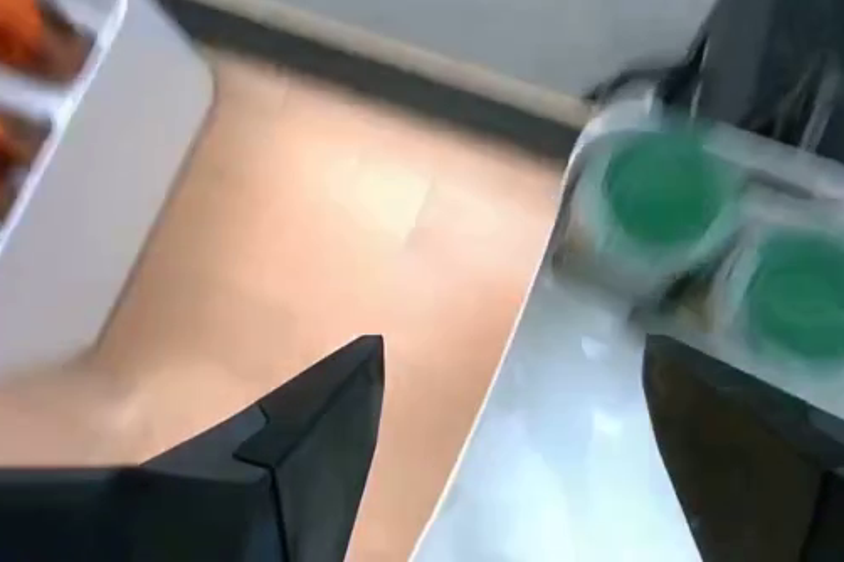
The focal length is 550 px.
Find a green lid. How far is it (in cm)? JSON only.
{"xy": [817, 308], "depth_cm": 14.8}
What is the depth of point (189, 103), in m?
0.270
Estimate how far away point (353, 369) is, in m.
0.086
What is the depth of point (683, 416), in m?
0.089
